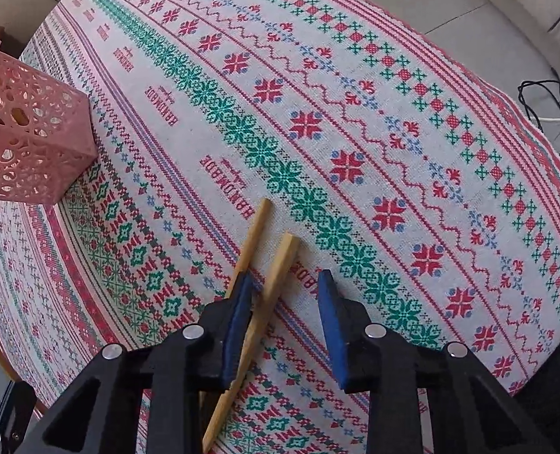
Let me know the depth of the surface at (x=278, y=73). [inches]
~5.0 in

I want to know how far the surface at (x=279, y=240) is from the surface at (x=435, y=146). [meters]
~0.088 m

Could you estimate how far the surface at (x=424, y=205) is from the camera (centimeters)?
~11.3 cm

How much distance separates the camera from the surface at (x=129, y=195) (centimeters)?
~14.8 cm

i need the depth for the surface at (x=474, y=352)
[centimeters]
~10.4 cm

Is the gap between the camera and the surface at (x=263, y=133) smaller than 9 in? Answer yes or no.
yes

